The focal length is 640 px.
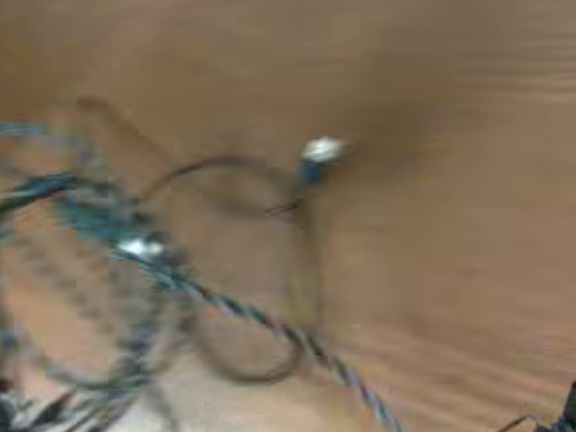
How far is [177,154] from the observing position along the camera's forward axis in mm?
462

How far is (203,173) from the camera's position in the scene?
1.460 feet

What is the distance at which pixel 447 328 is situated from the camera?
33.4 cm

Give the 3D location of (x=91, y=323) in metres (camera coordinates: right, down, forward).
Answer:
(-0.145, 0.078, 0.469)

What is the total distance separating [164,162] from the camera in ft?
1.534

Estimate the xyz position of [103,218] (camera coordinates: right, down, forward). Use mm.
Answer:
(-143, 2, 489)

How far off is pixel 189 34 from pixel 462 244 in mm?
271

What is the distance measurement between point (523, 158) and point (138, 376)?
0.281 metres

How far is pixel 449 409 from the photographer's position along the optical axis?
0.325 m

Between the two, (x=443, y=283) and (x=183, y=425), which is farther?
(x=183, y=425)

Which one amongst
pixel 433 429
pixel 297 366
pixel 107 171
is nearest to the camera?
pixel 433 429

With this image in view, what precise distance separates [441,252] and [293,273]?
0.298 feet

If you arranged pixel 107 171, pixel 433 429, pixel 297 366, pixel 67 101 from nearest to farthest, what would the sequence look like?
pixel 433 429
pixel 297 366
pixel 107 171
pixel 67 101

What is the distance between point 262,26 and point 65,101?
20.7 cm

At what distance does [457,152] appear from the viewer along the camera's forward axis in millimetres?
352

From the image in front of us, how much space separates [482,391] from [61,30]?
0.476m

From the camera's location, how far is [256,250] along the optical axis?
1.336 feet

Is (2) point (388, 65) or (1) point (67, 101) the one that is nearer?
(2) point (388, 65)

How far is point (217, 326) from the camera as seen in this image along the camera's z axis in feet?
1.343

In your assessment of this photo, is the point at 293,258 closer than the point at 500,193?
No

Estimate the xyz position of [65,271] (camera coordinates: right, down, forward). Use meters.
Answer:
(-0.175, 0.043, 0.496)

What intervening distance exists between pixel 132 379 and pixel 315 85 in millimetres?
233

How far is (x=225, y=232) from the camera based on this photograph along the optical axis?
42.4 cm
